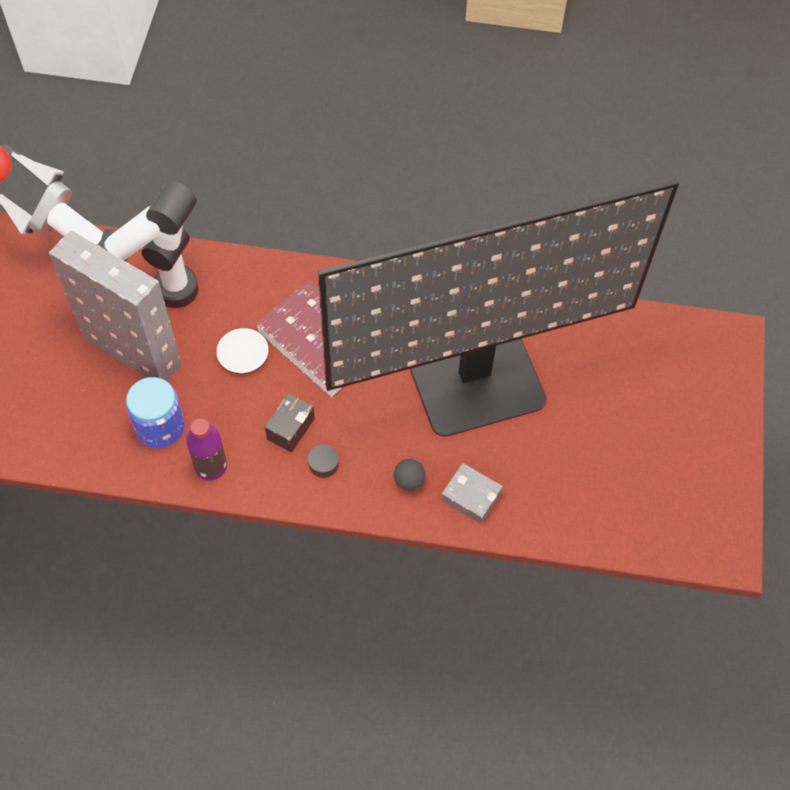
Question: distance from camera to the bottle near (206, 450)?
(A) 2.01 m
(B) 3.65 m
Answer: A

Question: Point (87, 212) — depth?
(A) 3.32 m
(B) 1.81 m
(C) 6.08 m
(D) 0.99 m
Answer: A

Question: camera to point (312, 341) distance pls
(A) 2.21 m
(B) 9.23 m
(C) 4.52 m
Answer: A

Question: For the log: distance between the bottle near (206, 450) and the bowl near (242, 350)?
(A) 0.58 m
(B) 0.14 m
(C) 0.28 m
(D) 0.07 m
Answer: C

